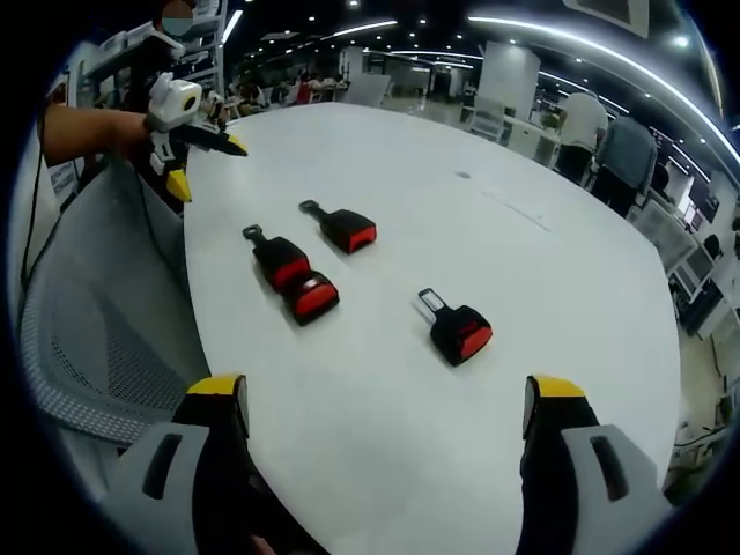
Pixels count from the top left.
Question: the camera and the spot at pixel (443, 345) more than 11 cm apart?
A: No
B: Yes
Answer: B: Yes

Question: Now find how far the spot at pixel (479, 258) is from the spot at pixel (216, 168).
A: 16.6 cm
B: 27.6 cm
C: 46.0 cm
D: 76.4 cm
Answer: D: 76.4 cm

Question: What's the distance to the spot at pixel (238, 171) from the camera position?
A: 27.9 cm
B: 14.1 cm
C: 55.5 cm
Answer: C: 55.5 cm

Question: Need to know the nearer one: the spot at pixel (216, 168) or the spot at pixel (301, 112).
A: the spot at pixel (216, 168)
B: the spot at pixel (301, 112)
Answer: A: the spot at pixel (216, 168)

